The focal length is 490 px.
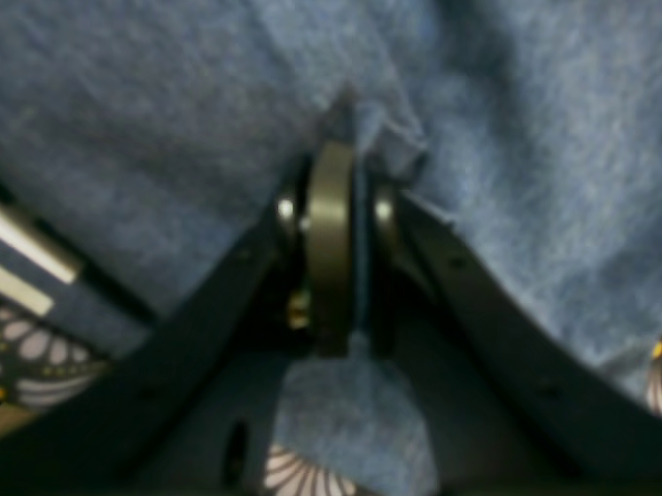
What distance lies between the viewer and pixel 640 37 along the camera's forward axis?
0.098 meters

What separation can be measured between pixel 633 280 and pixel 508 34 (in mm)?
64

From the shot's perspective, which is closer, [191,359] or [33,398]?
[191,359]

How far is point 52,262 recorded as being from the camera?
0.375 feet

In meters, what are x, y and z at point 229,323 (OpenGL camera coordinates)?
(-0.014, -0.011, -0.071)

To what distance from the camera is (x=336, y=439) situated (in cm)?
12.2

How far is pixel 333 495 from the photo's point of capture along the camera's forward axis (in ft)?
0.449

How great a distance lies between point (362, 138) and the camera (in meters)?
0.103

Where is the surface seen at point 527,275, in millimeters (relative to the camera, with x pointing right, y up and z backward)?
(45, -6, -110)

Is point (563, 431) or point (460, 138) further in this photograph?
point (460, 138)

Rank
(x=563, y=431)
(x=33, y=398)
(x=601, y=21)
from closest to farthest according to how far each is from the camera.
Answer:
1. (x=563, y=431)
2. (x=601, y=21)
3. (x=33, y=398)

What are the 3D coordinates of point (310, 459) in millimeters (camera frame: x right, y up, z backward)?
(-5, -52, -123)

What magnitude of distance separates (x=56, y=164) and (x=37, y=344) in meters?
0.049

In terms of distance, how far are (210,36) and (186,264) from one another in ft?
0.153

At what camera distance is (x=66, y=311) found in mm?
117

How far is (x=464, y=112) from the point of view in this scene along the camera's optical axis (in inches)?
4.15

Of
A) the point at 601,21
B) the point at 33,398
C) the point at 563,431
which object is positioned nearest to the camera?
the point at 563,431

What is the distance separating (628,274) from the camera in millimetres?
111

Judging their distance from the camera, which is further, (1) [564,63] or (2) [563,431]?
(1) [564,63]

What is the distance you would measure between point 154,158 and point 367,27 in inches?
2.05

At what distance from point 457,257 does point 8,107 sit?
89 millimetres

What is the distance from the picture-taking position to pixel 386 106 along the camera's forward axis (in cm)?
10.3

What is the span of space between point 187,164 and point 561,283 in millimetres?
89
